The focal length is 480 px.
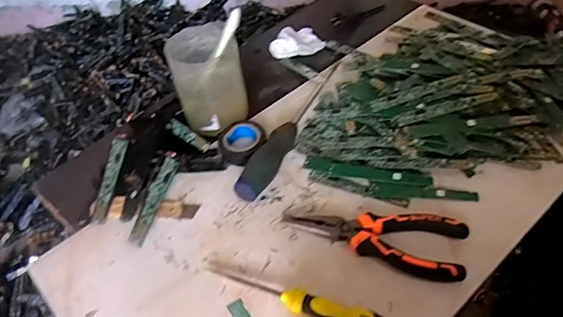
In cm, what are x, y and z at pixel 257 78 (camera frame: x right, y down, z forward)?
(-3.1, -10.1, 60.8)

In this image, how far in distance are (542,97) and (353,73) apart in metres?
0.20

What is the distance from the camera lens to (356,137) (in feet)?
1.62

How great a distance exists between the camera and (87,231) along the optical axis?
1.468ft

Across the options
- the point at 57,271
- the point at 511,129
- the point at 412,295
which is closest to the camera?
the point at 412,295

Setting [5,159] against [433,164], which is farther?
[5,159]

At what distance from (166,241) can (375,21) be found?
46.8cm

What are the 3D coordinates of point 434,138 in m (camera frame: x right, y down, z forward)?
(0.150, -0.020, 0.470)

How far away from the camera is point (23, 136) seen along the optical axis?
3.886 ft

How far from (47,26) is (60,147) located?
497 millimetres

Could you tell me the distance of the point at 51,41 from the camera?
1.35m

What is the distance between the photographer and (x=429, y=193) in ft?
1.48

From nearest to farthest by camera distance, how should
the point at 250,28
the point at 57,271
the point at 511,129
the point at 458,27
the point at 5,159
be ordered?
the point at 57,271, the point at 511,129, the point at 458,27, the point at 5,159, the point at 250,28

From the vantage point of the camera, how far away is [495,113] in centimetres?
47.9

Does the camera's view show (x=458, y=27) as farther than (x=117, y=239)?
Yes

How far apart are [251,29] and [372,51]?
29.44 inches

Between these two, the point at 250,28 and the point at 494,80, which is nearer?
the point at 494,80

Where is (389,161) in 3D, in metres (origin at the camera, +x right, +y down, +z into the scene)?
(0.107, 0.003, 0.473)

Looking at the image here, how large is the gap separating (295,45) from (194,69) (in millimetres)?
184

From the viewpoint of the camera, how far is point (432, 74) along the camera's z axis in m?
0.52

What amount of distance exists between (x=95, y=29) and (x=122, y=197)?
3.461ft

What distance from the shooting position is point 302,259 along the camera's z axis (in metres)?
0.42

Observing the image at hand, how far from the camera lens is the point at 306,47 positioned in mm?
625
